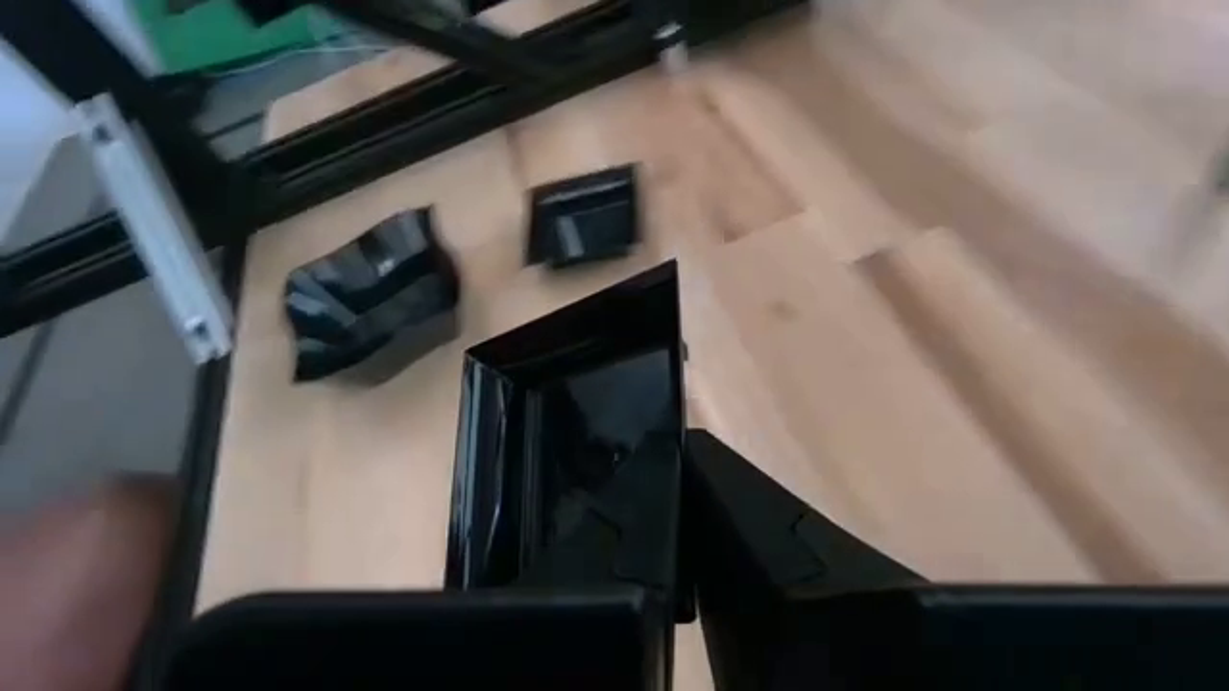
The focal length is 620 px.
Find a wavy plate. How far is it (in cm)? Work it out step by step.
Pixel: (375, 296)
Edges: (294, 333), (444, 251)
Apparent size = √((444 - 294)² + (333 - 251)²) = 171 px
Actual size ≈ 8.3 cm
Distance from the camera = focal length × actual size / apparent size = 620 × 8.3 / 171 = 30.1 cm
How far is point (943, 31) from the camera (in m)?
0.36
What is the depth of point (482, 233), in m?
0.36
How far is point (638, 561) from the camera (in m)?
0.06
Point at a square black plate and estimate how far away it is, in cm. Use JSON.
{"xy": [573, 432], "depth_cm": 13.4}
